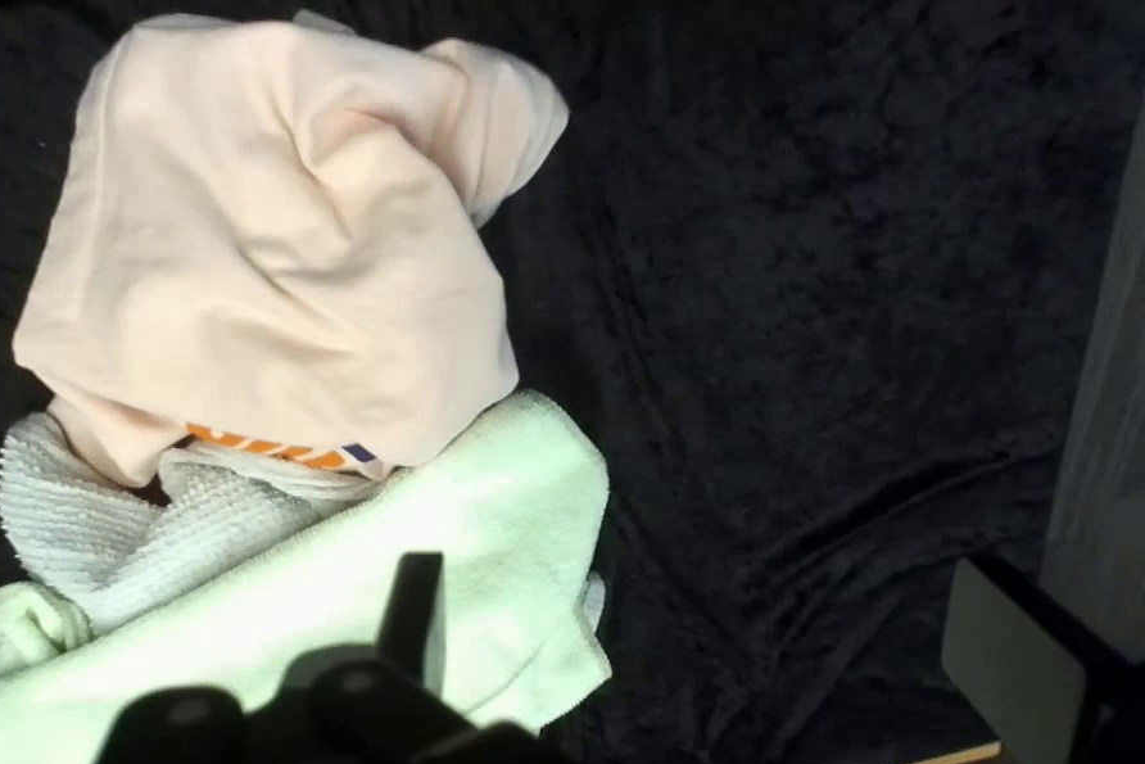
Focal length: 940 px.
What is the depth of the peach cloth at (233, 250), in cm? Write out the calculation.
Physical span ≈ 17.2 cm
Endpoints: (54, 217), (503, 302)
Apparent span = √((503 − 54)² + (302 − 217)²) = 457 px
Distance = focal length × physical span ÷ apparent span = 940 × 17.2 ÷ 457 = 35.4 cm
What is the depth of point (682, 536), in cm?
52.6
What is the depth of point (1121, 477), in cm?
163.5
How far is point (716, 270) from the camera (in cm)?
43.5
